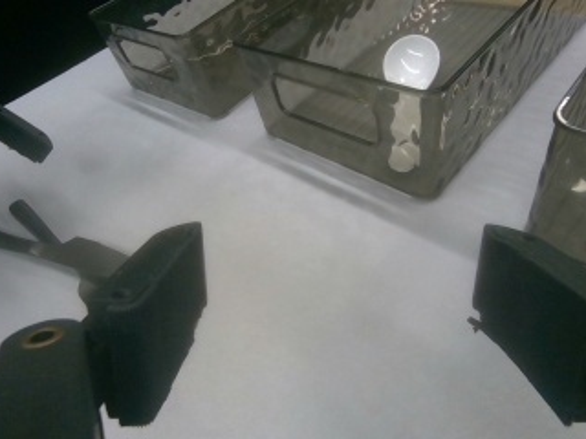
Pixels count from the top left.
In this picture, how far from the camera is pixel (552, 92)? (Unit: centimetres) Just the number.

27.8

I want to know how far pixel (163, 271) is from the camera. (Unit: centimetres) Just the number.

7.4

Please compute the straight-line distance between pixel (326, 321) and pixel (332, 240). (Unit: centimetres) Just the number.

5.2

